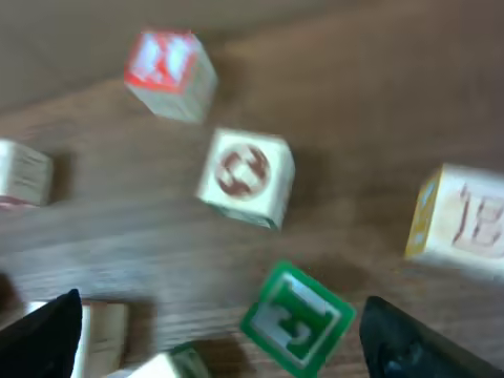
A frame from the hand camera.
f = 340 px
For a straight-on approach to the green-sided cube at x=295, y=323, shift the end effector 3 cm to the right and 2 cm down.
For the fingers to line up with the baseball-printed cube at x=169, y=72, the hand should shift 3 cm to the left.
The Euclidean distance from the gripper fingertips to the baseball cube at x=4, y=179 is 15 cm.
The forward distance from the fingertips along the tool axis to the baseball-printed cube at x=169, y=72 is 11 cm.
